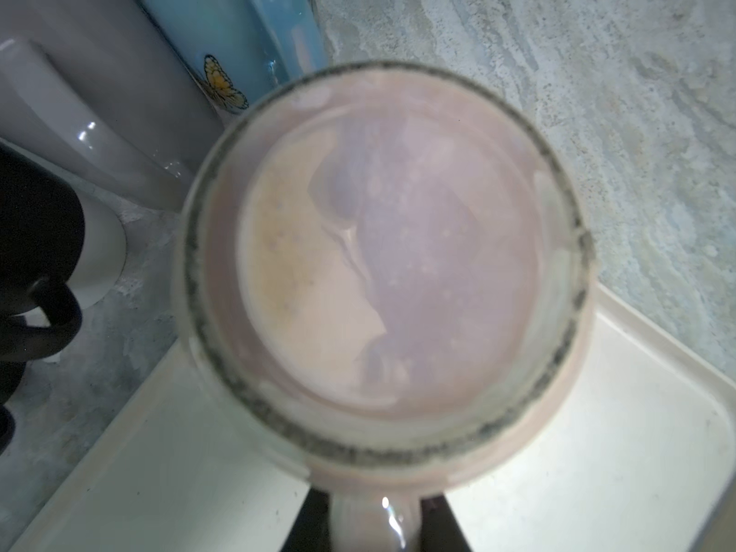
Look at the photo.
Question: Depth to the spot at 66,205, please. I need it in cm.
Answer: around 16 cm

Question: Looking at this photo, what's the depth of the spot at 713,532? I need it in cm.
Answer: around 14 cm

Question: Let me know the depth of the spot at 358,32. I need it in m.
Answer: around 0.21 m

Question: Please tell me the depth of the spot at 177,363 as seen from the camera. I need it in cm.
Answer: around 17 cm

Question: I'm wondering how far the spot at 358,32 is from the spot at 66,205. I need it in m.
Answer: around 0.19 m

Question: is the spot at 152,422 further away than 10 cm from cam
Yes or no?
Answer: yes

